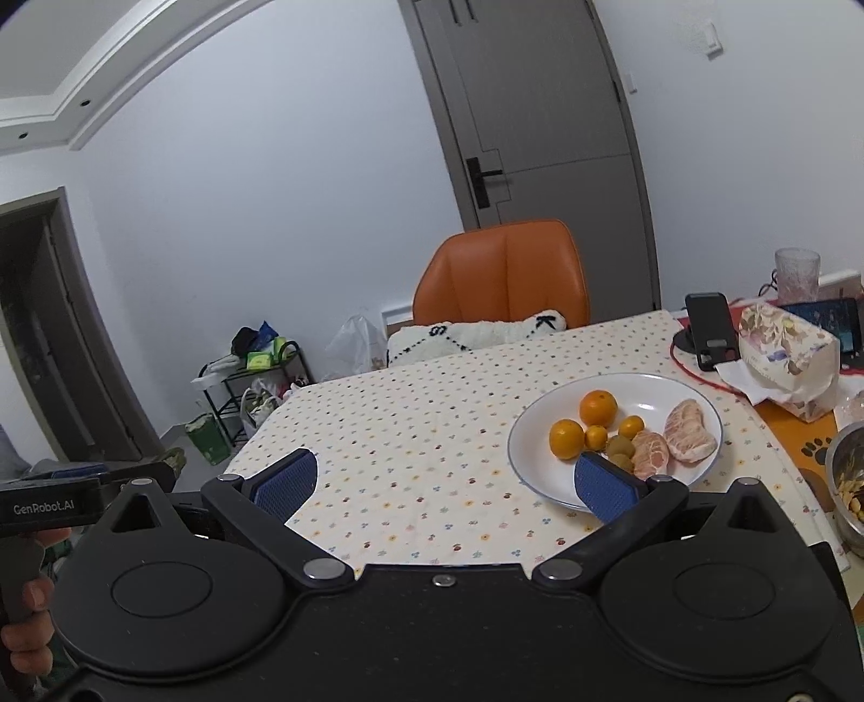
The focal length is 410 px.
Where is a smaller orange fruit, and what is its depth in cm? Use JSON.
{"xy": [631, 425], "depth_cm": 36.0}
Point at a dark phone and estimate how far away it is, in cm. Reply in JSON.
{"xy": [715, 337], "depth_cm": 44.3}
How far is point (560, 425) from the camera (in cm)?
36.8
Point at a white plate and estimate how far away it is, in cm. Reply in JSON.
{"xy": [646, 396], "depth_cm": 39.3}
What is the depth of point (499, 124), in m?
1.542
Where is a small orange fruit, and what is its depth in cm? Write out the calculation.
Pixel: (565, 434)
Endpoints: (548, 439), (584, 439)
Apparent span = 584 - 548 = 36 px
Physical span ≈ 3.4 cm
Depth = focal length × physical span / apparent span = 410 × 3.4 / 36 = 38.7 cm
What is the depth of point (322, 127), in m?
1.609
